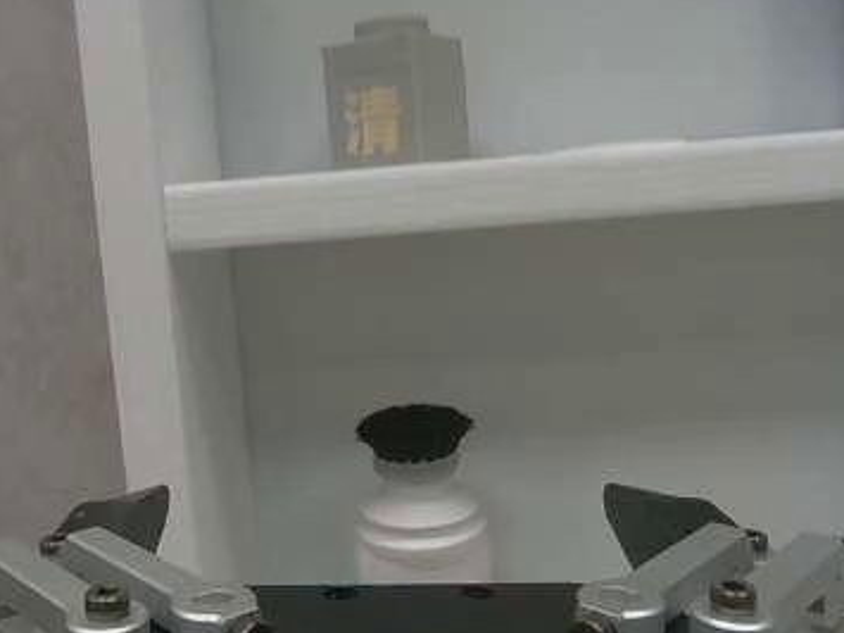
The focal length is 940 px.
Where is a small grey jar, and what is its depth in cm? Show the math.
Location: (395, 93)
Edges: (327, 96), (464, 85)
Size in the image = sqrt((464 - 327)^2 + (96 - 85)^2) = 137 px
Real size: about 4.3 cm
Depth = focal length * real size / size in the image = 940 * 4.3 / 137 = 29.5 cm
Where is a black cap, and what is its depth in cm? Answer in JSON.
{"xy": [414, 431], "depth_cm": 28.3}
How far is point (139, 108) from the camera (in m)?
0.237
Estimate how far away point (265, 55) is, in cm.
32.7
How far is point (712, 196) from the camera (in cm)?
23.6
